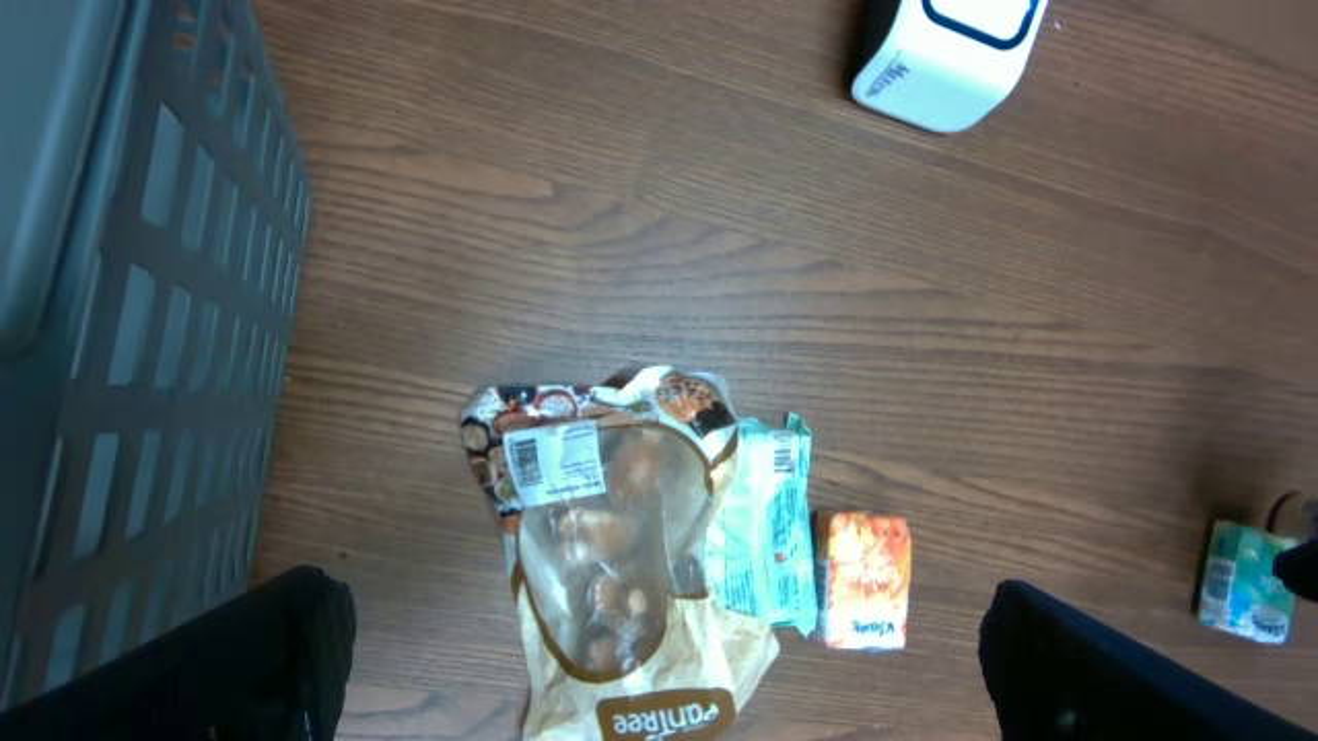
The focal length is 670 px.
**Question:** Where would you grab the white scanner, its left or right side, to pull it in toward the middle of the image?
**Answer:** left

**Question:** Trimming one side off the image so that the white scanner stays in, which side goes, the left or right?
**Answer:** left

